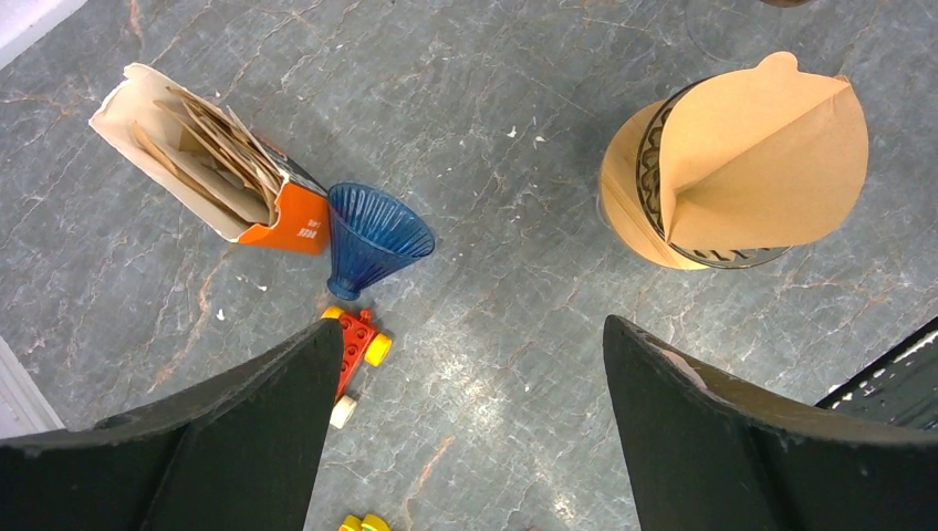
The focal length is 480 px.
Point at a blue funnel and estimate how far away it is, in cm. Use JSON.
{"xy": [376, 251], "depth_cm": 35.8}
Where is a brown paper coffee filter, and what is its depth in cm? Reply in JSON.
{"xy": [763, 138], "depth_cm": 27.9}
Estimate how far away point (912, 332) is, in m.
0.41
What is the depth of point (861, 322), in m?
0.41
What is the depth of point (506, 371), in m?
0.43
